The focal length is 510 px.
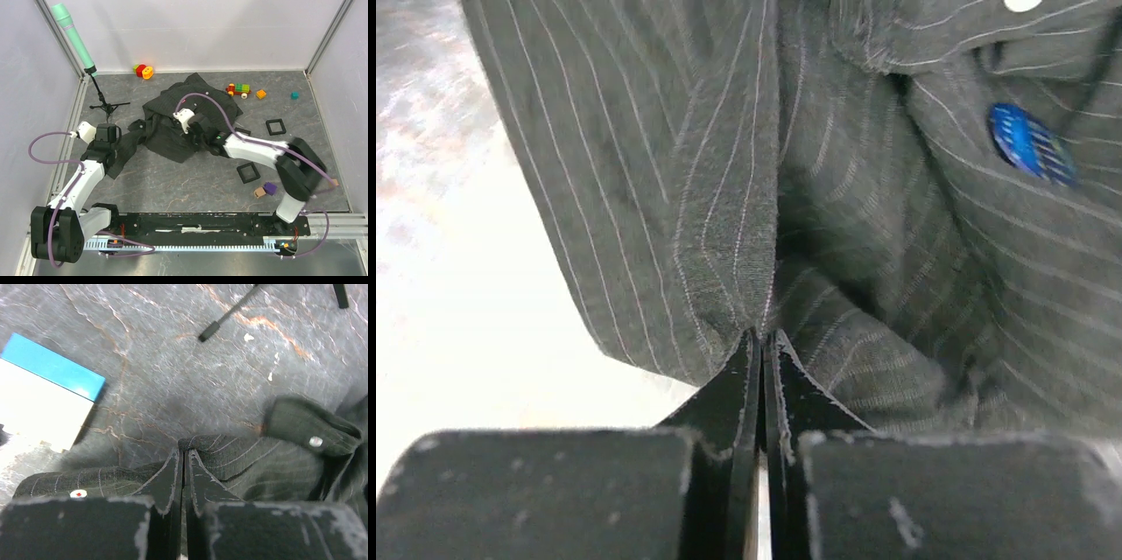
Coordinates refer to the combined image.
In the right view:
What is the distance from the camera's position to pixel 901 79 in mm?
208

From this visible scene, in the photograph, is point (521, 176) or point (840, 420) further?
point (521, 176)

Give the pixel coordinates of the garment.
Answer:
(661, 198)

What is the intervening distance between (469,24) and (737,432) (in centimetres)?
21.6

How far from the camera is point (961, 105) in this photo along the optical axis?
200mm

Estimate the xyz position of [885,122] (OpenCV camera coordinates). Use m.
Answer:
(0.057, -0.065, 0.205)

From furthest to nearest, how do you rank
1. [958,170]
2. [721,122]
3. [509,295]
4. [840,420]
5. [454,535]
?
[509,295] > [958,170] > [721,122] > [840,420] > [454,535]

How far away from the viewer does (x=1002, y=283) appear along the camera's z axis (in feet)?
0.644

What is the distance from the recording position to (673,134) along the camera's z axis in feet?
0.676

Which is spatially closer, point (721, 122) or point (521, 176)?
point (721, 122)

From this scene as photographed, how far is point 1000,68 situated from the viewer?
0.206 m

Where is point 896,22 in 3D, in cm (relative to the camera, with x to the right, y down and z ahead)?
(5.6, -9.8, 18.9)

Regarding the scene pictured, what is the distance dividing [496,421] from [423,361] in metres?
0.040

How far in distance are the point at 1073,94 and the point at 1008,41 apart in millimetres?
38

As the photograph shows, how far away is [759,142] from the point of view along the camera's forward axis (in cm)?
15.9

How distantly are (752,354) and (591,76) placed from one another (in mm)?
152

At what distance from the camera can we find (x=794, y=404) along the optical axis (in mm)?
88

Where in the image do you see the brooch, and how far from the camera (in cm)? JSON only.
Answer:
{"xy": [1033, 143], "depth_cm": 20.4}

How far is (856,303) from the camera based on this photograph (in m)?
0.206
